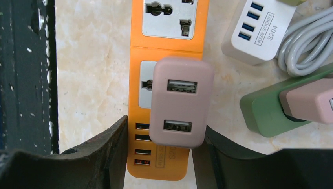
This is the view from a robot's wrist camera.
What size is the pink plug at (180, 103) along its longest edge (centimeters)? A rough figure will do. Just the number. 5
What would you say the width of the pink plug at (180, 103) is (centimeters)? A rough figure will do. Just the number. 3
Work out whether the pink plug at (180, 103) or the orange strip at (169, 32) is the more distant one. orange strip
